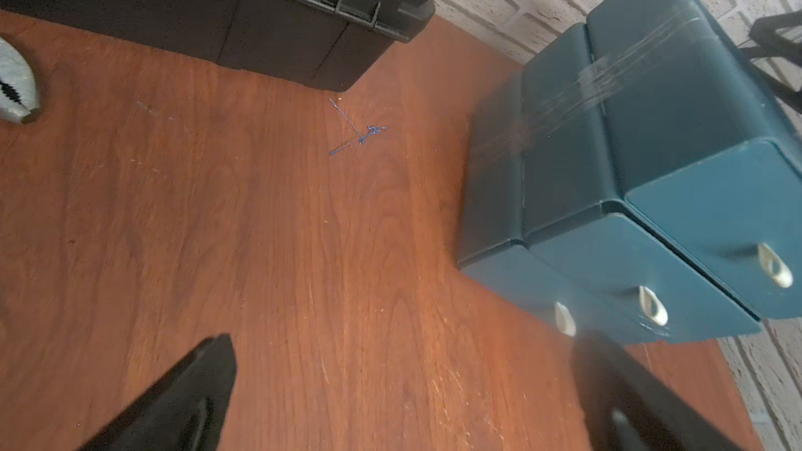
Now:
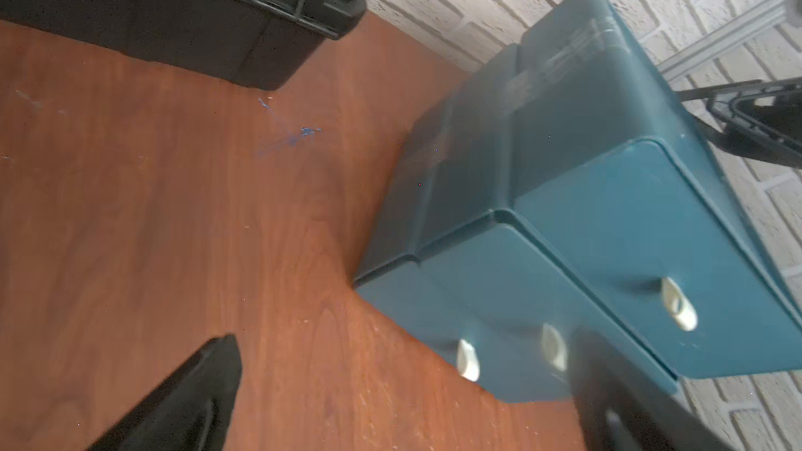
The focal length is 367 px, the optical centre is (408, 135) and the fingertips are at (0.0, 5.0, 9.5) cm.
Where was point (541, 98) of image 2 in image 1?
[630, 89]
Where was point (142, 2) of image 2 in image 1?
[237, 18]
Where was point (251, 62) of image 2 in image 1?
[326, 66]
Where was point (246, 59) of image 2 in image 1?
[321, 64]
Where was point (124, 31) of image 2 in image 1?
[219, 44]
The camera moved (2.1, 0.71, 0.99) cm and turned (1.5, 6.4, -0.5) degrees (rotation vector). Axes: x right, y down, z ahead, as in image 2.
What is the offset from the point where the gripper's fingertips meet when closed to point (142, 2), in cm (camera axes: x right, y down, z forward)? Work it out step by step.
Match in image 1: (237, 18)
Lens distortion: small
Without the rotation = (237, 18) rotated by (-1.5, -6.4, 0.5) degrees = (187, 20)
Disparity in x = 187 - 142 = 45 px
Pixels from centre = 187 - 408 = -221 px
Depth = (focal length × move right - pixels from centre × move ahead) / disparity = (367 × 2.1 - (-221) × 0.99) / 45 = (770.7 - (-218.79)) / 45 = 989.49 / 45 = 22.0 cm
Right of the camera ≈ -16.0 cm
Down from the camera ≈ -7.5 cm
Offset = (right, down, depth) - fingertips = (-16.0, -7.5, 22.0) - (0.0, 5.0, 9.5) = (-16.0, -12.5, 12.5) cm
Would closing now pinch that exact spot? no
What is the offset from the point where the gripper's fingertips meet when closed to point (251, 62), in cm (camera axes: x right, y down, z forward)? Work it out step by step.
Match in image 1: (326, 66)
Lens distortion: small
Without the rotation = (326, 66) rotated by (-1.5, -6.4, 0.5) degrees = (283, 73)
Disparity in x = 283 - 251 = 32 px
Pixels from centre = 283 - 408 = -125 px
Depth = (focal length × move right - pixels from centre × move ahead) / disparity = (367 × 2.1 - (-125) × 0.99) / 32 = (770.7 - (-123.75)) / 32 = 894.45 / 32 = 28.0 cm
Right of the camera ≈ -12.0 cm
Down from the camera ≈ -5.3 cm
Offset = (right, down, depth) - fingertips = (-12.0, -5.3, 28.0) - (0.0, 5.0, 9.5) = (-12.0, -10.3, 18.5) cm
Would closing now pinch that exact spot? no
